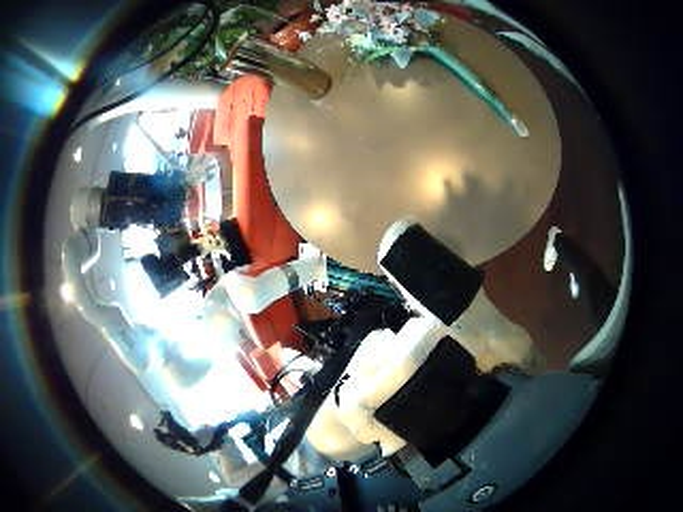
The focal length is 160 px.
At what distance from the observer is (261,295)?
41.5 centimetres

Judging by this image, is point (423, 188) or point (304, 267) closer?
point (423, 188)

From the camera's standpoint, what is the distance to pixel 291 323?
1873 millimetres

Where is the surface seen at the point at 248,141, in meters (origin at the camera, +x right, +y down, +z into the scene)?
(-0.541, -0.680, 0.792)

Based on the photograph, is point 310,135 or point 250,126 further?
point 250,126

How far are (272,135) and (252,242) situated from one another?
770 millimetres

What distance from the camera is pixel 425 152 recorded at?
0.262 m

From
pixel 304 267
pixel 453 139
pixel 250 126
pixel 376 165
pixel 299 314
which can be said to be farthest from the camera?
pixel 299 314

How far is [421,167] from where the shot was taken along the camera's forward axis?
276mm

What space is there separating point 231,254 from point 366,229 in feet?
3.197

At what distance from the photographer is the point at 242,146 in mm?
840

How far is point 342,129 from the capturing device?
1.146 ft

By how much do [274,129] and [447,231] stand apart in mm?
644

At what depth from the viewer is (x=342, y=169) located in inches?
15.04

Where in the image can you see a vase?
[291, 69]

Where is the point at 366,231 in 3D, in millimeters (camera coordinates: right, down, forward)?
(72, -50, 387)

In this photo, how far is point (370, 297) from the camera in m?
0.509

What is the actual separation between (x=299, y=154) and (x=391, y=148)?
287 mm
